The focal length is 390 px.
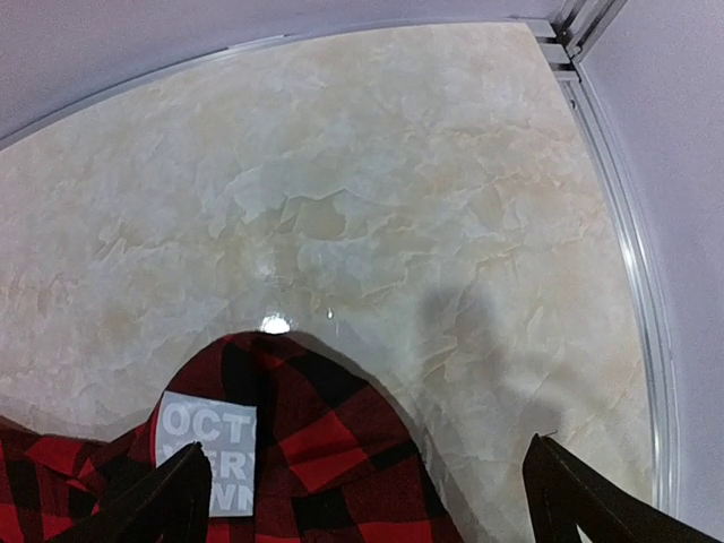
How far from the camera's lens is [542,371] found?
20.1 cm

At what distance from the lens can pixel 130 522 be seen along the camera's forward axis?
0.054m

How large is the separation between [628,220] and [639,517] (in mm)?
253

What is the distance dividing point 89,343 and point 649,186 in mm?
421

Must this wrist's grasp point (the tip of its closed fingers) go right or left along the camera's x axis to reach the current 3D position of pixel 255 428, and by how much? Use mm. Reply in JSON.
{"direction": "left", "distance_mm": 53}

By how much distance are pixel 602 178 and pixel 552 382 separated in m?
0.154

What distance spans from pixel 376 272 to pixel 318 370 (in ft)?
0.202

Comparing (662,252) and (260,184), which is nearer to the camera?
(260,184)

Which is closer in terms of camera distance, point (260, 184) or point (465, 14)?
point (260, 184)

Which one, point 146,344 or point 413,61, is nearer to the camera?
point 146,344

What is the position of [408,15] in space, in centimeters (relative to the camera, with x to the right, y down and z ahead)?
(3.3, -18.6, 23.8)

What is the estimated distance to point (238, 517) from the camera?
171 millimetres

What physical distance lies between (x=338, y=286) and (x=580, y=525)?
164mm

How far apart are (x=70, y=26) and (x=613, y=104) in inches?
16.51

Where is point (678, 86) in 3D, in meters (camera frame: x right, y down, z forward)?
(0.224, -0.131, 0.189)

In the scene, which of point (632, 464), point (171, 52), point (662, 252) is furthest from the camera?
point (662, 252)

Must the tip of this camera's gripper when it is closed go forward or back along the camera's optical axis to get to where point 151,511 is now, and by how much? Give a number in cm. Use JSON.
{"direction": "back", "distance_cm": 3.2}

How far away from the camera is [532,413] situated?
19.7cm

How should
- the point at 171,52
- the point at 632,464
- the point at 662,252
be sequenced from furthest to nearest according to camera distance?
the point at 662,252
the point at 171,52
the point at 632,464

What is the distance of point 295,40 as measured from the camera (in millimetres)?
236

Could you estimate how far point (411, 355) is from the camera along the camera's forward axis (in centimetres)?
20.2

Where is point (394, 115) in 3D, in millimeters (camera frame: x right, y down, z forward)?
(19, -95, 225)

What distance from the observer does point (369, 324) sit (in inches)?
8.03

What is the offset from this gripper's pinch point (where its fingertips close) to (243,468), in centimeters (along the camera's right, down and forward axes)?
(-6.2, 4.7, 7.7)

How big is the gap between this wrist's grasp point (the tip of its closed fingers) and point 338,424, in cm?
9.2

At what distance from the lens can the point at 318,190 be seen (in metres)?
0.215

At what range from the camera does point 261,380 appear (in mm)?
180
